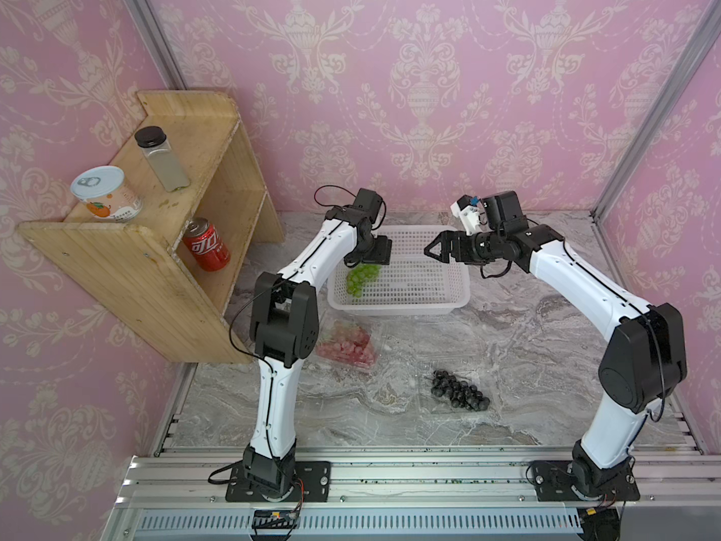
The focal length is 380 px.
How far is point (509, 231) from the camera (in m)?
0.687
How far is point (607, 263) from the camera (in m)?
1.118
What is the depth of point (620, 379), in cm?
49.6
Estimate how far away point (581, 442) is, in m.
0.662
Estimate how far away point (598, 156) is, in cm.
109.8
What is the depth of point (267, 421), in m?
0.626
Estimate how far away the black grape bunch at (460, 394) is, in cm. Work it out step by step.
Edge pixels: (433, 380), (487, 408)
True size ≈ 12.7 cm
Apparent size = √((487 − 433)² + (408 − 380)²) = 61 px
Distance = focal length × true size / apparent size = 380 × 12.7 / 61 = 79.1 cm
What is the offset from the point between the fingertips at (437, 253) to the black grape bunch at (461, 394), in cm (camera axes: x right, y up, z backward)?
4.9, -31.3, 3.0
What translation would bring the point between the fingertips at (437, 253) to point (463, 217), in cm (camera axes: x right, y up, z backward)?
4.8, 7.7, 6.0
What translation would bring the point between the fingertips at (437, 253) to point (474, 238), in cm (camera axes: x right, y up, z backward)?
6.6, 3.2, 9.7
